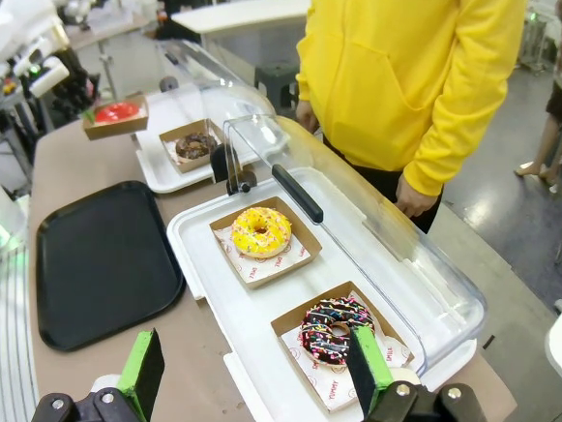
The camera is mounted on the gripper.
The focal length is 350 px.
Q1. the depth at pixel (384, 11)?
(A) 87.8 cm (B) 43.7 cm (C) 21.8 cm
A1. B

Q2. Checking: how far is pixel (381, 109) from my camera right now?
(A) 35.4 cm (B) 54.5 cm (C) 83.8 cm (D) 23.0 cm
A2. B

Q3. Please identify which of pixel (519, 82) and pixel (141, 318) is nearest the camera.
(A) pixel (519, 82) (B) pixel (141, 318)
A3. B

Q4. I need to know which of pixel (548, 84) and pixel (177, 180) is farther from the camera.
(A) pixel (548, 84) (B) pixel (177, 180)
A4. A

